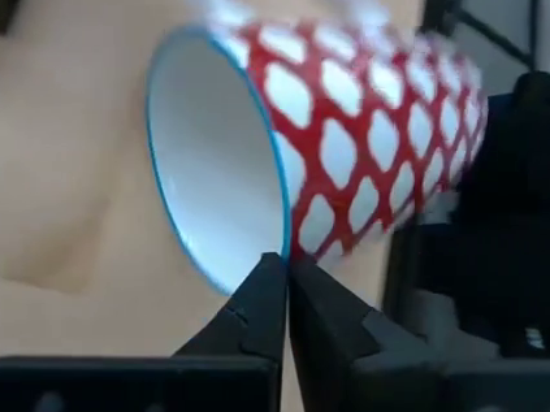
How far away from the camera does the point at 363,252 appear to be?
216mm

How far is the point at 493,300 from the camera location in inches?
30.51

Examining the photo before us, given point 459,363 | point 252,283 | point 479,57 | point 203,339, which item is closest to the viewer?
point 459,363

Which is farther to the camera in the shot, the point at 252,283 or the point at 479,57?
the point at 479,57

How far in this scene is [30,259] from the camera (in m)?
0.14

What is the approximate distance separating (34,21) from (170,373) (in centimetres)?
15.9

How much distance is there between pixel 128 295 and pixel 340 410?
0.363 ft

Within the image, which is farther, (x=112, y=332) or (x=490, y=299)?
(x=490, y=299)

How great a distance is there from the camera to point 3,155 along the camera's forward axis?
0.14m

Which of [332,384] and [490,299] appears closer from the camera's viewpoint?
[332,384]

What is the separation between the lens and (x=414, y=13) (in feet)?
0.82

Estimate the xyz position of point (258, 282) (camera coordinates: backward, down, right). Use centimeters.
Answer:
(-8.7, 1.6, -0.4)

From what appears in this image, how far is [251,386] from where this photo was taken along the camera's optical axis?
35 mm

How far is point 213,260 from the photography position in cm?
15.2

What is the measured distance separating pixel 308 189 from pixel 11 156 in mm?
106

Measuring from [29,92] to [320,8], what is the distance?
14.5 cm

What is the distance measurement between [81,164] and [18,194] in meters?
0.02

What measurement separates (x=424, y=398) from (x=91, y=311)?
0.14 metres

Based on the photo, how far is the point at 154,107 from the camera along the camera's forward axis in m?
0.16

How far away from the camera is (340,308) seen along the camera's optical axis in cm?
7.6

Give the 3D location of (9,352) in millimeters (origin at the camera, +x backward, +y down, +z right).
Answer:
(-133, 49, -87)

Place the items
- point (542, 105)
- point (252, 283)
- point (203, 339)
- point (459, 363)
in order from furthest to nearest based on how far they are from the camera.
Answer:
point (542, 105), point (252, 283), point (203, 339), point (459, 363)

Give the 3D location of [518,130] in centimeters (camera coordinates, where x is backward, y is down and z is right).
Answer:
(-73.7, -12.9, 41.4)
